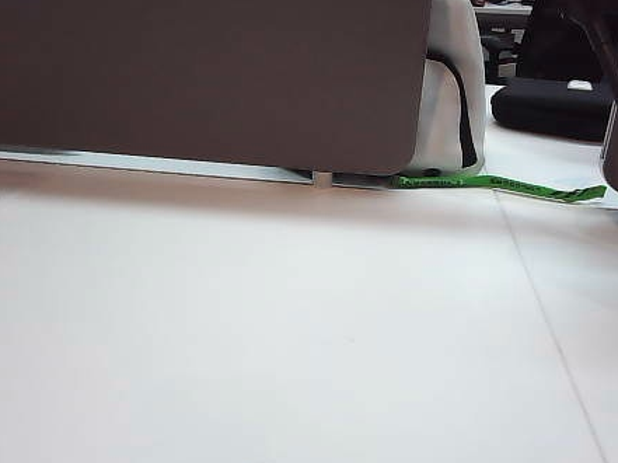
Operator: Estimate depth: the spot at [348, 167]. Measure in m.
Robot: roughly 0.711 metres
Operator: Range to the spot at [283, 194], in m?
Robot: roughly 0.701 metres
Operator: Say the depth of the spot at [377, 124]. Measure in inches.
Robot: roughly 27.0 inches
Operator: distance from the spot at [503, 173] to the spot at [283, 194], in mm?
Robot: roughly 301 millimetres
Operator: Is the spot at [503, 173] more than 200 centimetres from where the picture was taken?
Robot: nope
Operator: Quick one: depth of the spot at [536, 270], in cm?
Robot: roughly 55.7 centimetres
